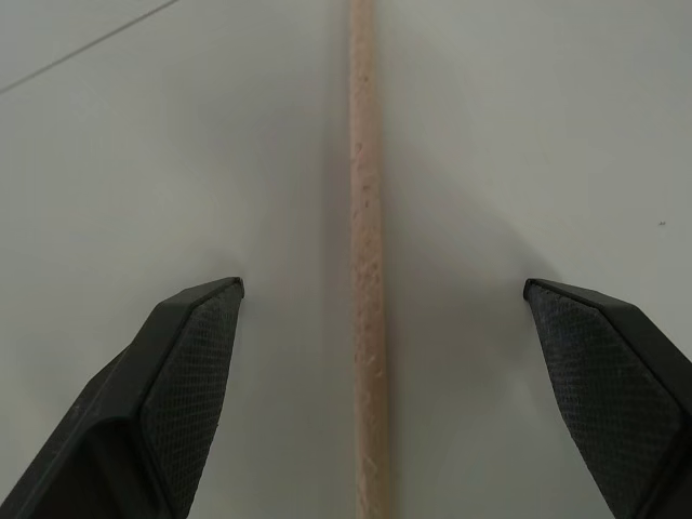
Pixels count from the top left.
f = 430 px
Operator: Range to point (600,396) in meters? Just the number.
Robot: 0.071
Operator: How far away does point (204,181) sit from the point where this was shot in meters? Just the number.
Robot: 0.113
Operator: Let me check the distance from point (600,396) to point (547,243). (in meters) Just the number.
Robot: 0.042
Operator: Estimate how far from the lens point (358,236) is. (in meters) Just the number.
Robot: 0.103
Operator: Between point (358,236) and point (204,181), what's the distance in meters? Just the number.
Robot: 0.044
